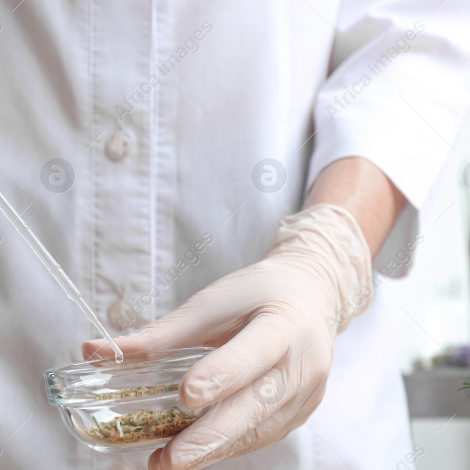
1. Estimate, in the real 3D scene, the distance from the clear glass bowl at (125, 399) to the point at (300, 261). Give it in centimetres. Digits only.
15.2
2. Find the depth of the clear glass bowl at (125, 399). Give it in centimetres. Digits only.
26.3
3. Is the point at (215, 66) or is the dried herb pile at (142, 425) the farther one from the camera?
point at (215, 66)
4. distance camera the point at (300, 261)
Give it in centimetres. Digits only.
37.7
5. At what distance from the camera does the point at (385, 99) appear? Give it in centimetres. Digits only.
41.7
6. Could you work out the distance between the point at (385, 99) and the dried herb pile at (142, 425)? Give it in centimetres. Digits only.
25.8
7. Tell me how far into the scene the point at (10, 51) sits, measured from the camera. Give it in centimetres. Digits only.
39.9
